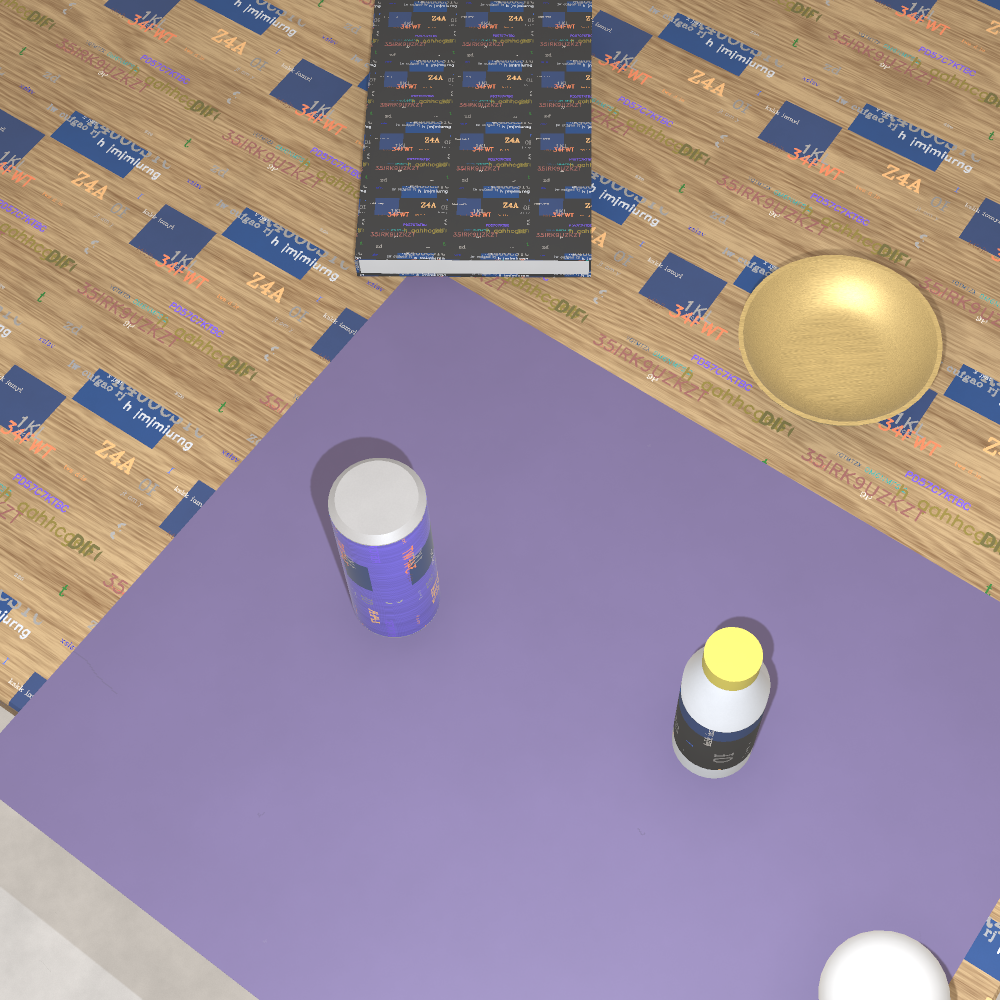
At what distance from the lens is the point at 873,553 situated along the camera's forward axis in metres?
1.032

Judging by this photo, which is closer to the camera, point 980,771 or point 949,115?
point 980,771

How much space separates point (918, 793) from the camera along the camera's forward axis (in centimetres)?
96.3

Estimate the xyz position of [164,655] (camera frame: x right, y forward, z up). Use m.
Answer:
(-0.200, 1.014, -0.093)

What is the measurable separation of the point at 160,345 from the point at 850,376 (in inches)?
17.65

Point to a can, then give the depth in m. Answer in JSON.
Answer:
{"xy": [386, 546], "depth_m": 0.902}

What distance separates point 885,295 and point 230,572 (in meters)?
0.453

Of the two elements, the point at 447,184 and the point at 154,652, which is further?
the point at 447,184

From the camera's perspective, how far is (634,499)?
1.054 metres

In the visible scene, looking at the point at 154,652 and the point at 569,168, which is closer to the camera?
the point at 154,652

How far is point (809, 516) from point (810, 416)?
0.061 m

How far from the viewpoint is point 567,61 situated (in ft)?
3.911

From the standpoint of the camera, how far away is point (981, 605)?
1015 mm

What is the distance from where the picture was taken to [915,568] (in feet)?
3.369

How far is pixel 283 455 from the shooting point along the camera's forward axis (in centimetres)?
107.5

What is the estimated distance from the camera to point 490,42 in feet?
3.943

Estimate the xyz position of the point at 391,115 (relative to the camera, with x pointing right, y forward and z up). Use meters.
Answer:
(-0.075, 1.174, 0.265)

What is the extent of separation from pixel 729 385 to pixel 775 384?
0.030 metres

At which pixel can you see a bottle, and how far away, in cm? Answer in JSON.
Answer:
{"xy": [721, 704], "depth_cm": 88.1}
